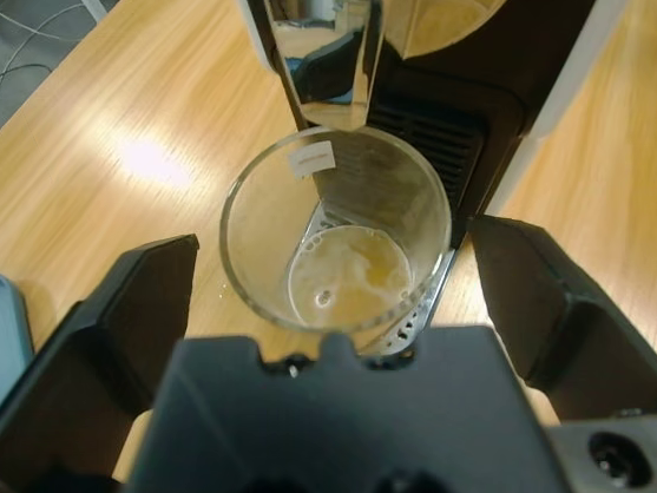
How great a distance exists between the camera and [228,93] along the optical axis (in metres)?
0.293

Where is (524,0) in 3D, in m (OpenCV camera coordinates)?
(0.042, -0.053, 0.076)

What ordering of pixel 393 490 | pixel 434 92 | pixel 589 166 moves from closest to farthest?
1. pixel 393 490
2. pixel 434 92
3. pixel 589 166

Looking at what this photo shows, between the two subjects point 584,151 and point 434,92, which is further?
point 584,151

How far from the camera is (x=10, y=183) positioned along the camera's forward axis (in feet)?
0.941

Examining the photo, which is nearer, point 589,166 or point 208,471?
point 208,471

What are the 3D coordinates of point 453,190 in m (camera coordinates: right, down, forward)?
(0.051, -0.023, 0.144)

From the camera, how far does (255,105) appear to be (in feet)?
0.929

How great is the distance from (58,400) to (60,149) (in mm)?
308

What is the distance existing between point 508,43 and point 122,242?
25.3 centimetres

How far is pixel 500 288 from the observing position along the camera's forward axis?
0.098 m

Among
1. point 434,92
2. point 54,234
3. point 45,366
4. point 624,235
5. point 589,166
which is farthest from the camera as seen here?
point 54,234

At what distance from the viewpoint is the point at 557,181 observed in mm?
220

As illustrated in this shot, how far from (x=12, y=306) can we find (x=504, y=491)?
29.7 cm

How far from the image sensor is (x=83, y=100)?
31.5cm

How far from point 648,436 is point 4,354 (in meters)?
0.314

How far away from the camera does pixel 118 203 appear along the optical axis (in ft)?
0.861

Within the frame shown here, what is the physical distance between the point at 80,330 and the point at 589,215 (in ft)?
0.821

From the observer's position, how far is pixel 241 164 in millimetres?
261

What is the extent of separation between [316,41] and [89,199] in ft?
0.871

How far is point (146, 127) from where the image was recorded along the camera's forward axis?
0.951 feet

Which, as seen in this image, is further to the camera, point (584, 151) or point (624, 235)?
point (584, 151)

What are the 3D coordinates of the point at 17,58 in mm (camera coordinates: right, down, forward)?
(-1505, -910, 1691)
